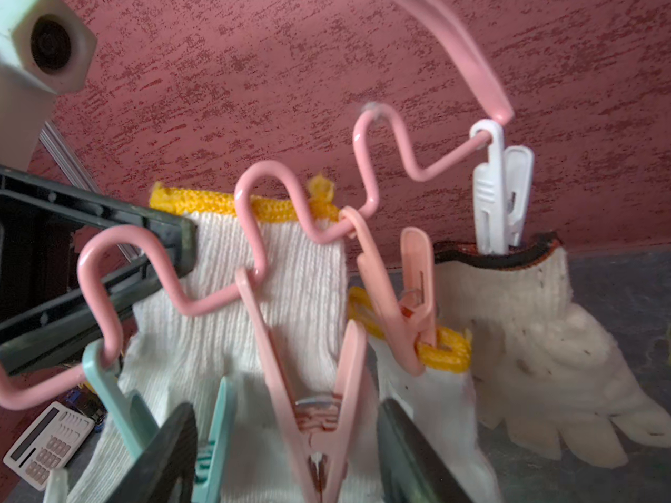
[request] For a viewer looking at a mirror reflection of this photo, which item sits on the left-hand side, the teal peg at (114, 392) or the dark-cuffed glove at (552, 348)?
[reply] The dark-cuffed glove
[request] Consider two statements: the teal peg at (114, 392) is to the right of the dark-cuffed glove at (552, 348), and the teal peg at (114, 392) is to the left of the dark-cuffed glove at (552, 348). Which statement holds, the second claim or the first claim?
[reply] The second claim
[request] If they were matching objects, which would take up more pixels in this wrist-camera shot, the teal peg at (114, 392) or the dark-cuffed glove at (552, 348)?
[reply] The teal peg
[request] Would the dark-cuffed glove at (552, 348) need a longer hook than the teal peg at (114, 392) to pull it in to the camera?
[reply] Yes
